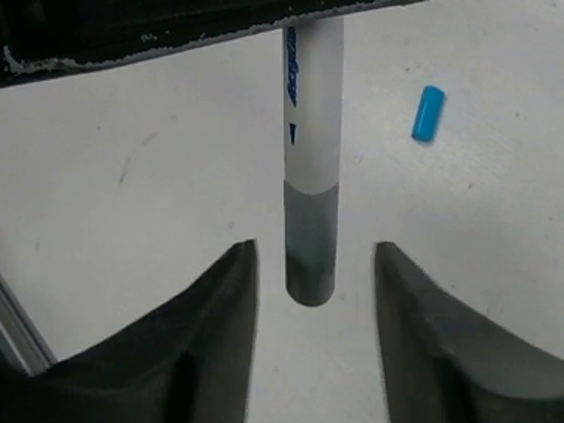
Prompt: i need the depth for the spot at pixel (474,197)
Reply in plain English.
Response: The camera is 32.5 cm from the spot at pixel (474,197).

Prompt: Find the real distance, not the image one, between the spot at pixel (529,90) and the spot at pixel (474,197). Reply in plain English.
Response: Estimated: 6.7 cm.

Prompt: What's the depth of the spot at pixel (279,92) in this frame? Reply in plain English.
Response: Close to 39.1 cm.

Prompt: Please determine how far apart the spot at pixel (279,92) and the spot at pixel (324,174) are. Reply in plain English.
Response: 26.6 cm

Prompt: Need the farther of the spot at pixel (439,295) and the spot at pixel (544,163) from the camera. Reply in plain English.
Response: The spot at pixel (544,163).

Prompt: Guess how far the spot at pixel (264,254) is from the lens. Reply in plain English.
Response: 37.0 cm.

